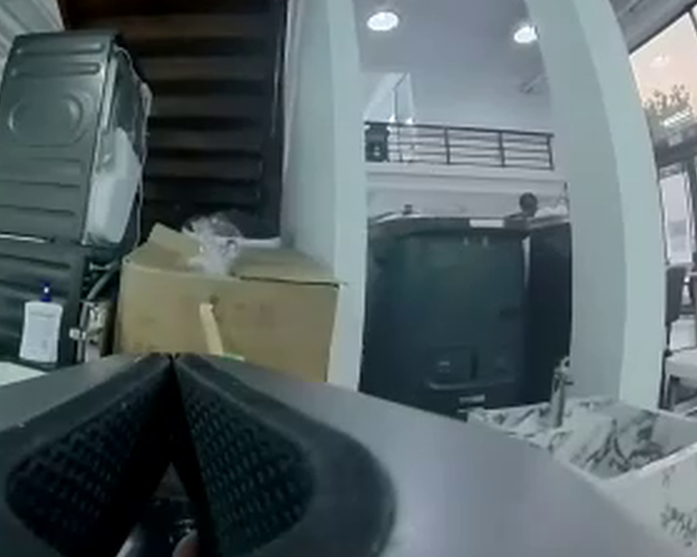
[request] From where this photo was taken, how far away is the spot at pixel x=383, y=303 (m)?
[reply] 1.43
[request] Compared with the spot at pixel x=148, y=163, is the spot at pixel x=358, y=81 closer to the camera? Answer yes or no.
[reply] Yes.
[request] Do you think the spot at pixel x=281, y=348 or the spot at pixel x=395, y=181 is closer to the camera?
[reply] spot at pixel x=281, y=348
